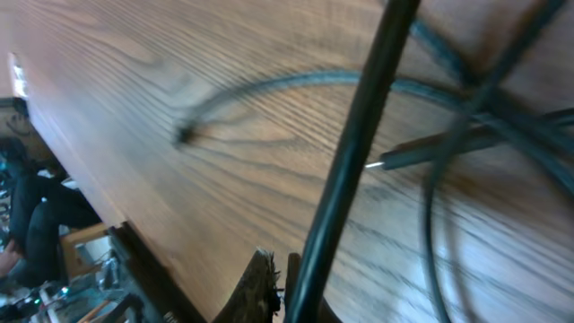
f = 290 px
Query: Say the depth of pixel (36, 21). No need to be exact.
Result: Pixel (36, 21) sits about 15 in away.
Query: What's the as-the-crow-flies distance from pixel (459, 18) to pixel (198, 108)? No need to be exact.
Result: approx 6 in
Query: I'd like to know which is nearer the camera: pixel (474, 216) or pixel (239, 296).
Result: Closer: pixel (239, 296)
Query: Which lies at a shorter distance from the camera: pixel (198, 108) or pixel (217, 275)?
Result: Pixel (198, 108), by the look of it.
Query: In the actual world, pixel (474, 216) is how far from pixel (239, 296)? No need to be exact.
Result: Estimated: 3 in.
Query: Checking: how far is pixel (459, 18) from my camera right now? No need to be exact.
Result: 4 in.
Query: Estimate the camera's range to pixel (488, 15). No need to be exact.
Result: About 3 in.
